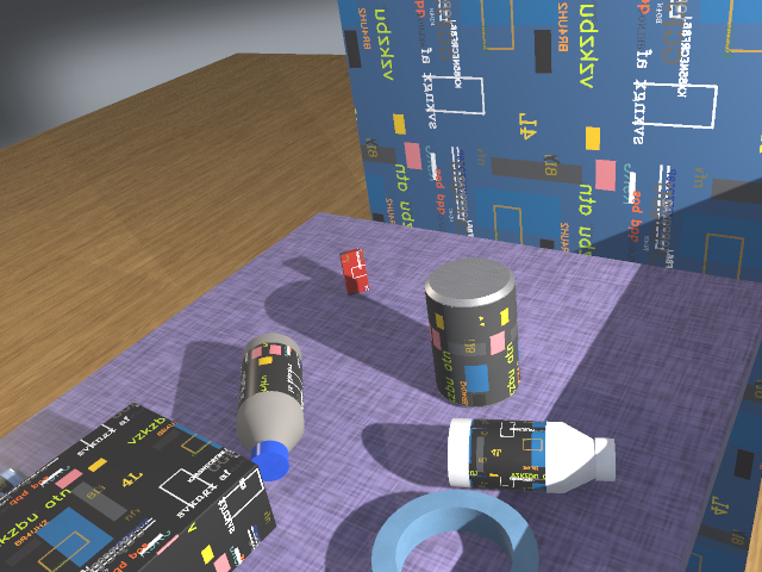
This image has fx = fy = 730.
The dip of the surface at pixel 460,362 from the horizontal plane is 90 deg.
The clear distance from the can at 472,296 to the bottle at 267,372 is 11.6 cm.
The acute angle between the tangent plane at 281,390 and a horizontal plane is 31 deg.
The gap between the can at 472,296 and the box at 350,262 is 17.2 cm.
